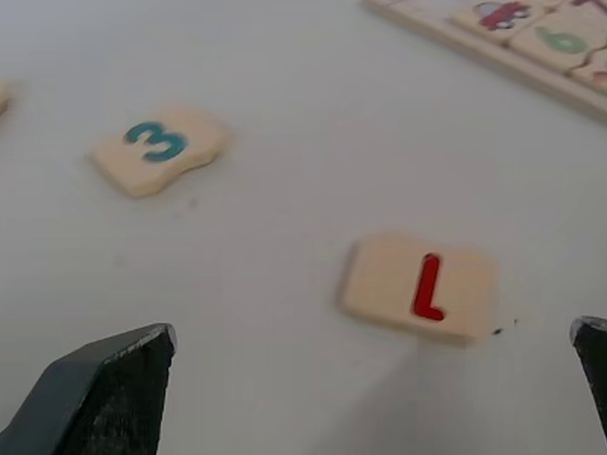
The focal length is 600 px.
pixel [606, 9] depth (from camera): 24.6 cm
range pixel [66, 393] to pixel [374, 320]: 8.8 cm
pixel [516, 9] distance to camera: 24.5 cm
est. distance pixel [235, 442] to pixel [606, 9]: 22.8 cm
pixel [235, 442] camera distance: 12.2 cm
